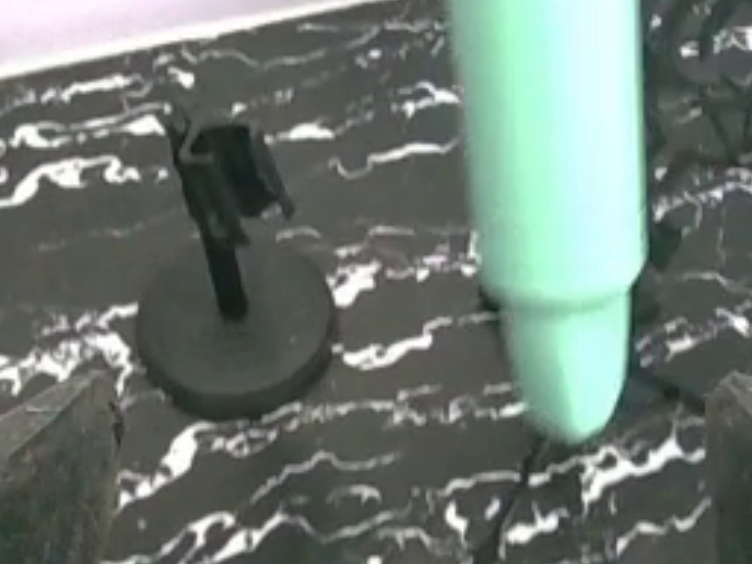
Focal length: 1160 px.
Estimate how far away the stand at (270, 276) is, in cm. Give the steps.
Real size ≈ 9.4 cm
Edges: (171, 262), (328, 285)
Size in pixels = sqrt((328 - 171)^2 + (285 - 262)^2) = 159 px
Distance from the camera = focal length * real size / size in pixels = 1160 * 9.4 / 159 = 68.6 cm
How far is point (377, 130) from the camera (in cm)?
76.5
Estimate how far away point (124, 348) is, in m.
0.664
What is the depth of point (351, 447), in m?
0.626
